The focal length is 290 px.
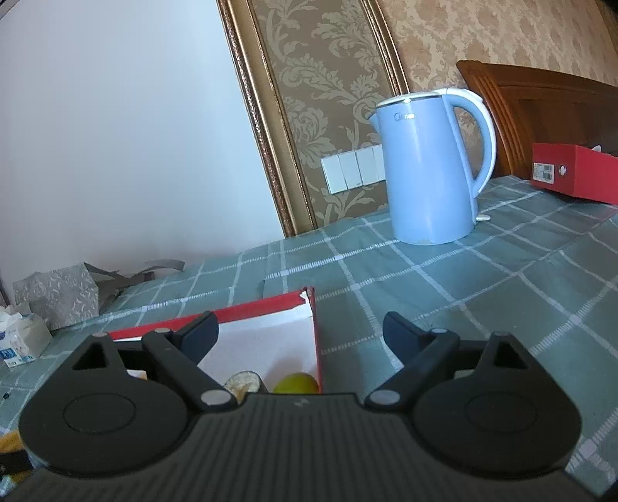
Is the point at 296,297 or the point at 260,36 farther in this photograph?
the point at 260,36

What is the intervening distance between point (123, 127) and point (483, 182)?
86.2 centimetres

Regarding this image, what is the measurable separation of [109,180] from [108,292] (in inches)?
14.04

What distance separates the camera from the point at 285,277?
0.446 m

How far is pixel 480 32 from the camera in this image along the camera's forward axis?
624mm

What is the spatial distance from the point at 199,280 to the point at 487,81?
3.066ft

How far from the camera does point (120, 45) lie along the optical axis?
22.37 inches

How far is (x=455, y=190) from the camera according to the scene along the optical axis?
1.268 feet

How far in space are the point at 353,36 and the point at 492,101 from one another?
0.431 m

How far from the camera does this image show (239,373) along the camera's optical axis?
21.4cm

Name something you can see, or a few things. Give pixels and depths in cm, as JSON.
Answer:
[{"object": "blue kettle", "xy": [429, 170], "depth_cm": 38.9}]

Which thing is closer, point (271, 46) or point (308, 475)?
point (308, 475)

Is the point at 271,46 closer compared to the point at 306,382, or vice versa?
the point at 306,382

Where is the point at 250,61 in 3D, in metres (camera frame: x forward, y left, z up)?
(0.565, 0.118, 0.429)

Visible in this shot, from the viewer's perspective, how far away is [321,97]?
618 millimetres

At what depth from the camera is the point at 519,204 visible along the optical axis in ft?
1.450

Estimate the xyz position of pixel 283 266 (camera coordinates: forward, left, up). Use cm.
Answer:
(49.4, 3.1, -3.5)

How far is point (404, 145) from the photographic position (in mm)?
396
